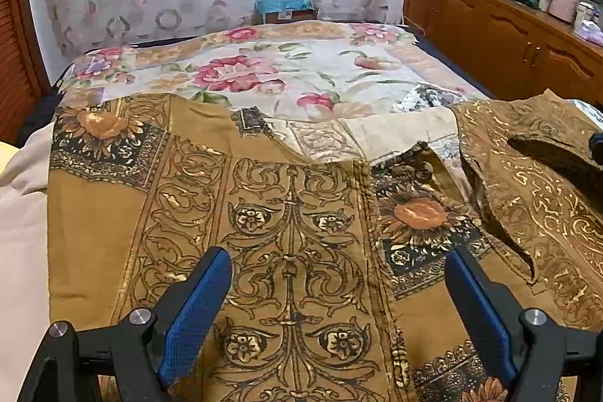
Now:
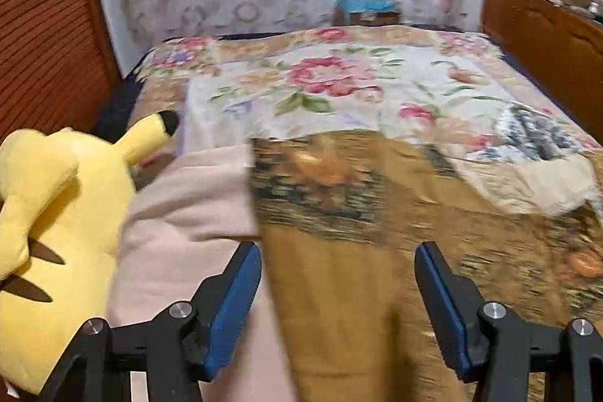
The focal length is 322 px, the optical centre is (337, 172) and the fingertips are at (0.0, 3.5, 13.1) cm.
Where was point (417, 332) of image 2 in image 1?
[151, 267]
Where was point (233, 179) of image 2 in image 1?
[49, 143]
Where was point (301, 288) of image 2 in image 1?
[57, 220]
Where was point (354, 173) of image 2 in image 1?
[129, 127]
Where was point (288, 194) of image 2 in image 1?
[68, 146]
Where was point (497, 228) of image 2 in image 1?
[296, 178]
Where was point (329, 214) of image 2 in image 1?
[97, 160]
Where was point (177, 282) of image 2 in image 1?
[2, 229]
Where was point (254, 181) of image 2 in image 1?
[53, 139]
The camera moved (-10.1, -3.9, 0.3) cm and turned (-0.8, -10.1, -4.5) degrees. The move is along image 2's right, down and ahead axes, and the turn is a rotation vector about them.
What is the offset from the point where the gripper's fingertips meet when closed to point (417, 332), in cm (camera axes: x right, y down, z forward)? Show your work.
Same point in image 1: (151, 267)
Lens distortion: too large to triangulate
Depth by eye ≈ 13.7 cm
Right of the camera ≈ 3.8 cm
Down from the camera ≈ 7.6 cm
From the fingertips = (right, down, depth) - fingertips = (3.8, 7.6, 13.7) - (0.0, 3.5, 13.1) = (3.8, 4.1, 0.6) cm
Is that point where the fingertips would close? no
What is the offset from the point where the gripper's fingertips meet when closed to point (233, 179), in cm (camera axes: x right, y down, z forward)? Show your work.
Same point in image 1: (49, 143)
Lens distortion: too large to triangulate
Depth by eye ≈ 17.4 cm
Right of the camera ≈ -5.9 cm
Down from the camera ≈ 0.4 cm
From the fingertips = (right, down, depth) - fingertips = (-5.9, 0.4, 17.4) - (0.0, 3.5, 13.1) = (-5.9, -3.1, 4.3) cm
Is that point where the fingertips would close? no
